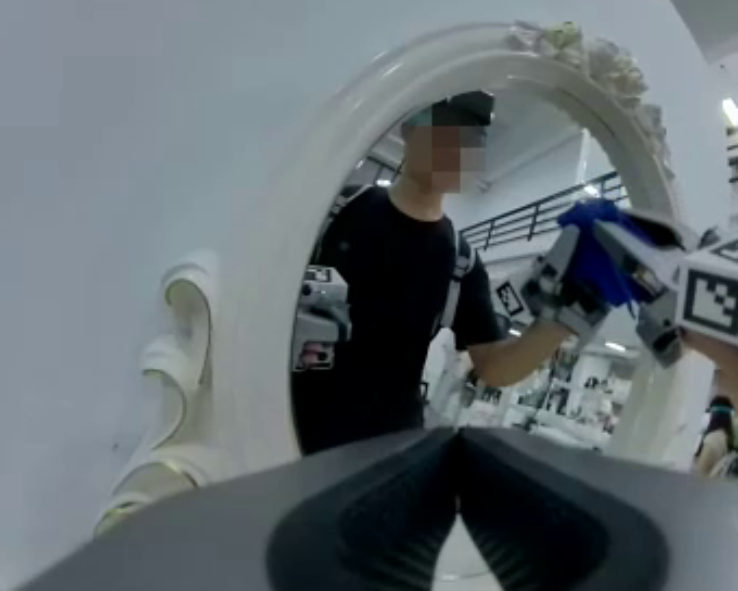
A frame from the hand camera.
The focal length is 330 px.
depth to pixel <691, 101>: 39.0 centimeters
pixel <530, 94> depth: 31.4 centimeters
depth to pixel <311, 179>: 22.7 centimeters
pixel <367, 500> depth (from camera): 7.1 centimeters
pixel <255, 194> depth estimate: 23.1 centimeters
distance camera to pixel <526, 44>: 25.4 centimeters
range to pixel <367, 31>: 23.6 centimeters
